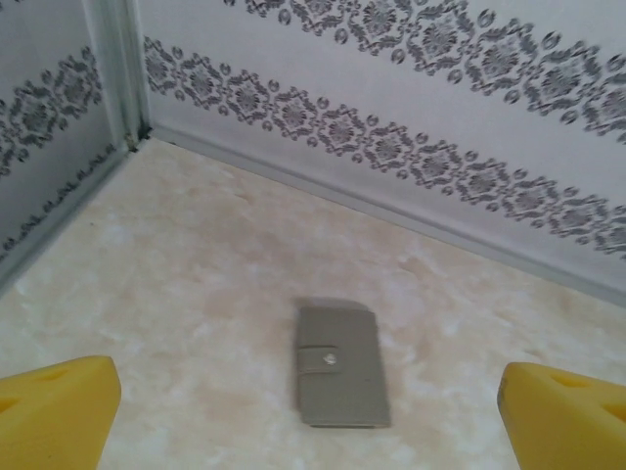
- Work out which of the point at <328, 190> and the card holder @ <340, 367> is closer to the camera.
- The card holder @ <340, 367> is nearer.
